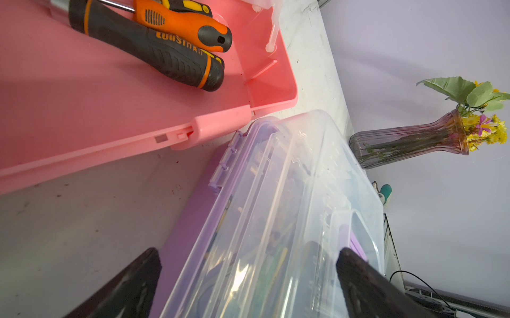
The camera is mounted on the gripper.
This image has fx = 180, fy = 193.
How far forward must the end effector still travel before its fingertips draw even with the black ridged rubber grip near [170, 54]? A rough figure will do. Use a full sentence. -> Along the gripper's pointing direction, the black ridged rubber grip near [170, 54] lies ahead of the fingertips by 11 cm.
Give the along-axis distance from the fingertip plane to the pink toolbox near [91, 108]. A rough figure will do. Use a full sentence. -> Depth-wise, along the approach, the pink toolbox near [91, 108] lies in front of the fingers by 7 cm.
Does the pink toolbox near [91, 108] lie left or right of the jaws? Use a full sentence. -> The lateral correction needed for the pink toolbox near [91, 108] is to the left.
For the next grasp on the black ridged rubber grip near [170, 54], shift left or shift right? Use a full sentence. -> To reach the black ridged rubber grip near [170, 54], the hand has to go left.
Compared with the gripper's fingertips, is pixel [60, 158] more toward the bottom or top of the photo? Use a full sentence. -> Pixel [60, 158] is nearer the top of the photo than the gripper's fingertips.
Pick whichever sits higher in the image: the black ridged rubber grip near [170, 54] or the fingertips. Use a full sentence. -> In the image, the black ridged rubber grip near [170, 54] appears higher than the fingertips.
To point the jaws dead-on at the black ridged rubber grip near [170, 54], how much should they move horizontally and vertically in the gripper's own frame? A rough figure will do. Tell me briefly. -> Shift 7 cm to the left and 9 cm up.
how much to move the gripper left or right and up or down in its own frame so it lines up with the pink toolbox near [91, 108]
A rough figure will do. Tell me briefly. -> It's 12 cm to the left and 6 cm up.
